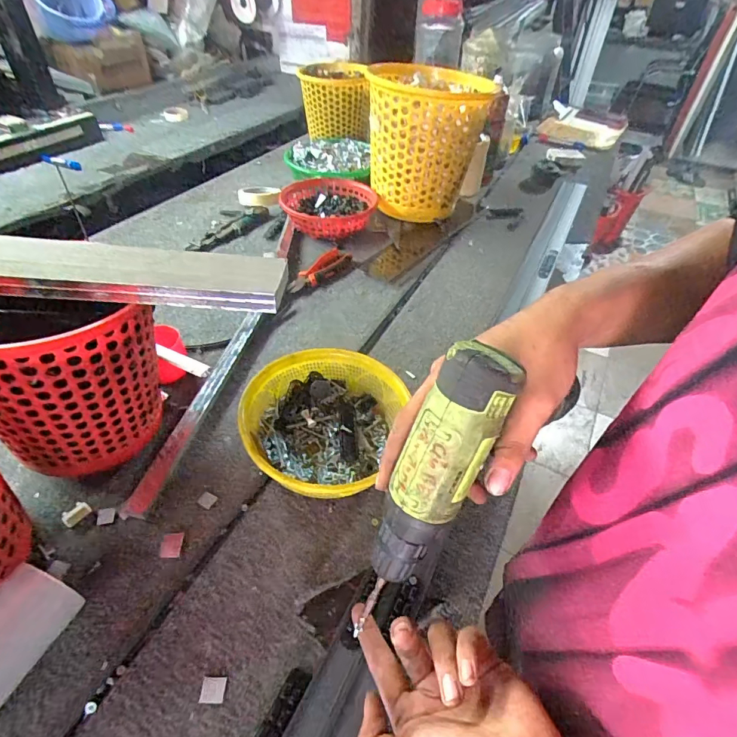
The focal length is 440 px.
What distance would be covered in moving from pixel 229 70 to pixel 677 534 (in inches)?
74.15

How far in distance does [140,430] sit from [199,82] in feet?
5.094

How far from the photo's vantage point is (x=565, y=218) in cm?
99.7

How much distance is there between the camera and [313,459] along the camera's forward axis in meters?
0.493

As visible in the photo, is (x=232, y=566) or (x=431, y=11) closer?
(x=232, y=566)

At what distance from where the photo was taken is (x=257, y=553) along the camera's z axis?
1.433 feet

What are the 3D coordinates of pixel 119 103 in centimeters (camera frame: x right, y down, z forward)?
(-79.2, -84.2, 138.6)

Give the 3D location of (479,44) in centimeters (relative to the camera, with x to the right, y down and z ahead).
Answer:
(37.5, -109.8, 147.9)

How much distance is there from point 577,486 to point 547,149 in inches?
49.38

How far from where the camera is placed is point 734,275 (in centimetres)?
24.9

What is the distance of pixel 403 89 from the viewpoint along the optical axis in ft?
2.490

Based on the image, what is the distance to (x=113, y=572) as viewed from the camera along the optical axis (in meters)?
0.409

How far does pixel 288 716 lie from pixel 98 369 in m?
0.329

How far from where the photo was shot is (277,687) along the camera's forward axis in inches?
14.13

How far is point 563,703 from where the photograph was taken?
0.298m

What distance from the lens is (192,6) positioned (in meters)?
1.418

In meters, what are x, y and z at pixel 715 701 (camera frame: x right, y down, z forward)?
(0.158, 0.151, 0.198)

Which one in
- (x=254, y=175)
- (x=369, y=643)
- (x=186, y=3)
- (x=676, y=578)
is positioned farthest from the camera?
(x=186, y=3)

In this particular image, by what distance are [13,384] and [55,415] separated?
0.048 meters

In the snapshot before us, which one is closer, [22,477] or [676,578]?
[676,578]

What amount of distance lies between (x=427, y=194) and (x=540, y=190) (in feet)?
1.281

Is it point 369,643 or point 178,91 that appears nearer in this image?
point 369,643

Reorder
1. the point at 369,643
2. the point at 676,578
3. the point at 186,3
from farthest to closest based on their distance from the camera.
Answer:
1. the point at 186,3
2. the point at 369,643
3. the point at 676,578
